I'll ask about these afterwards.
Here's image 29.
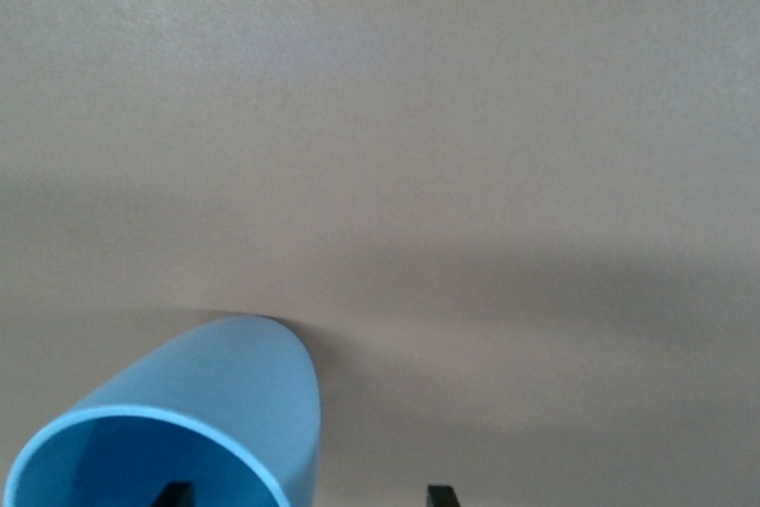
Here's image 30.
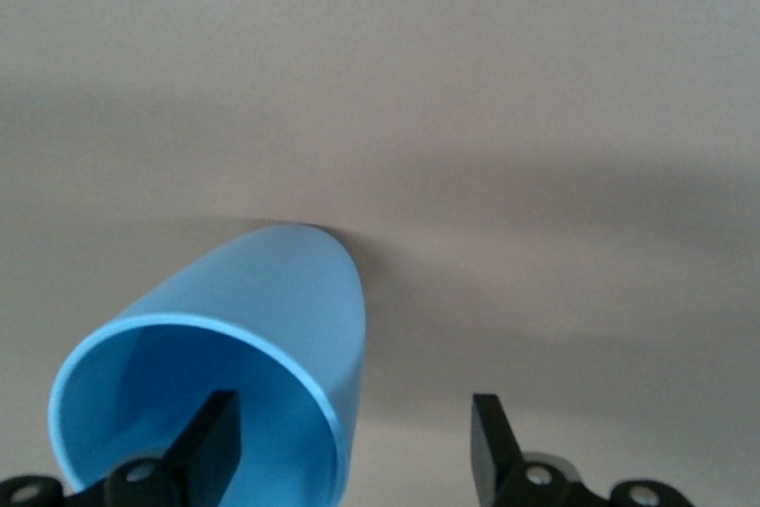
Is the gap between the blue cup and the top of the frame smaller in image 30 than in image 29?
Yes
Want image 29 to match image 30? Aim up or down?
Down
